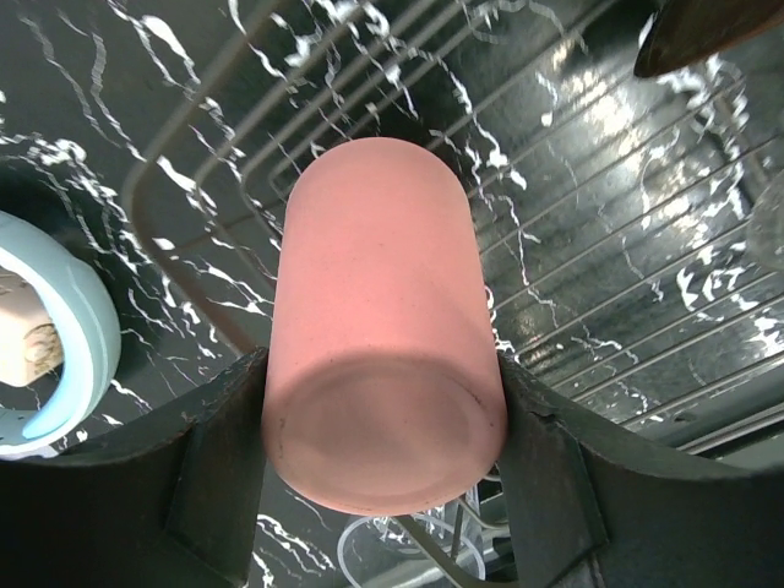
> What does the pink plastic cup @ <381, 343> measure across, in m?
0.06 meters
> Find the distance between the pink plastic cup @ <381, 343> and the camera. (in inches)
4 inches
